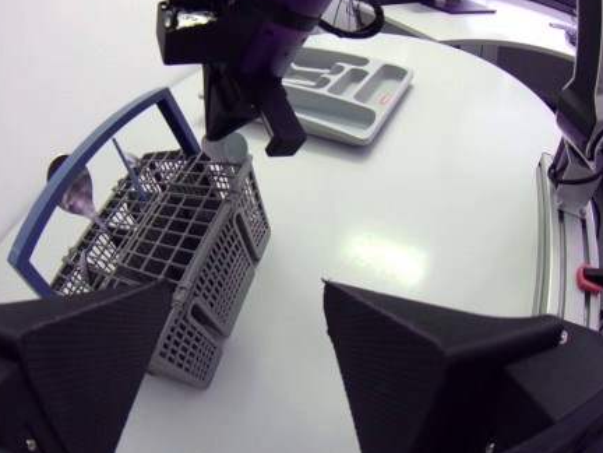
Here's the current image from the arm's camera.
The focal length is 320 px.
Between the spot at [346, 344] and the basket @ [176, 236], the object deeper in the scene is the basket @ [176, 236].
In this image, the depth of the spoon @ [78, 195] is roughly 221 millimeters.
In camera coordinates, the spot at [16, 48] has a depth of 365 millimeters.
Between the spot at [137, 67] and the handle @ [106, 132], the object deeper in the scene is the spot at [137, 67].
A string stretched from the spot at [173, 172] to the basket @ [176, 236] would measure 84 millimeters.
